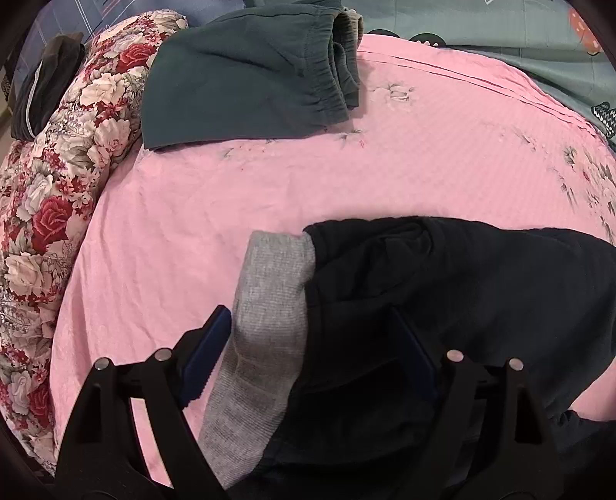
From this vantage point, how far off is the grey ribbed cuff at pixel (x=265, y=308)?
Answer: approx. 4.7 in
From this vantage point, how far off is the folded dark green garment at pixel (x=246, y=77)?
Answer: approx. 6.7 in
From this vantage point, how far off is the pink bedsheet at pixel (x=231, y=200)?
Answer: approx. 7.3 in
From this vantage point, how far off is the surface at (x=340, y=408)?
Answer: approx. 3.9 in
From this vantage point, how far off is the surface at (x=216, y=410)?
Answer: approx. 4.0 in
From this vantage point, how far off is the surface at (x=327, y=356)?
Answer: approx. 4.3 in
